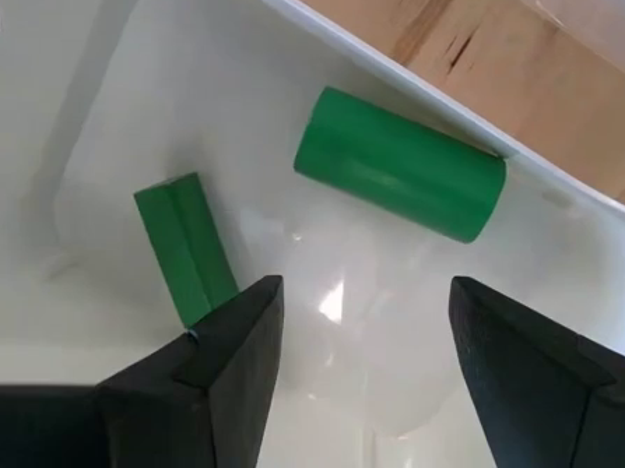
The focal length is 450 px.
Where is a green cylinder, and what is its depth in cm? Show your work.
Location: (375, 154)
Edge pixels: (308, 127), (494, 206)
Span in the image = sqrt((494 - 308)^2 + (206 - 127)^2) = 202 px
Real span: about 6.1 cm
Depth = focal length * real span / span in the image = 450 * 6.1 / 202 = 13.6 cm
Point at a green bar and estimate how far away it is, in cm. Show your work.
Location: (172, 204)
Edge pixels: (159, 260), (219, 238)
Span in the image = sqrt((219 - 159)^2 + (260 - 238)^2) = 64 px
Real span: about 2.3 cm
Depth = focal length * real span / span in the image = 450 * 2.3 / 64 = 16.2 cm
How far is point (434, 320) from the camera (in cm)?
17.8
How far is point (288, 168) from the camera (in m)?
0.169
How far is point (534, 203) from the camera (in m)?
0.162
